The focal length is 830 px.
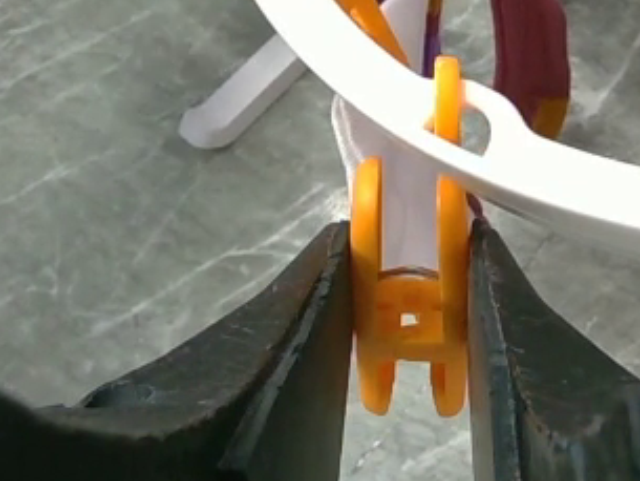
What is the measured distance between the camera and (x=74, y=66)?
26.72 inches

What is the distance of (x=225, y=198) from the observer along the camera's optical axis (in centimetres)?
59.3

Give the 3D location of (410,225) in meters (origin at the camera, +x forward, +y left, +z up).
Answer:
(0.139, -0.015, 0.003)

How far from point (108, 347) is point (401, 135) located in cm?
49.5

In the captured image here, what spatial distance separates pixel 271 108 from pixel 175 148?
7.7 cm

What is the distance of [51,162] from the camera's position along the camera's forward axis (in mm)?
650

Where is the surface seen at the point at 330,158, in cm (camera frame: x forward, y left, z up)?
(57.8, -0.8, 5.7)

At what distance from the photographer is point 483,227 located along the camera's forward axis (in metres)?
0.137

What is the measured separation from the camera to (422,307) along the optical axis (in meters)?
0.136

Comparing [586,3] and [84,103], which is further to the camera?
[84,103]

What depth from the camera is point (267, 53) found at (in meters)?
0.600

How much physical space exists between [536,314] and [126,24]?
635 mm

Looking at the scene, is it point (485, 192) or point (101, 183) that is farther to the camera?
point (101, 183)

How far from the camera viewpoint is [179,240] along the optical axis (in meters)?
0.593

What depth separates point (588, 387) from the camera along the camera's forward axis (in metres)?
0.077

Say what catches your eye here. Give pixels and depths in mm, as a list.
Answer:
- orange clip (408, 297): 136 mm

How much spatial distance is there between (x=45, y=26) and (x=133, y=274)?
0.249 m

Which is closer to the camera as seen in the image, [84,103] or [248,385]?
[248,385]
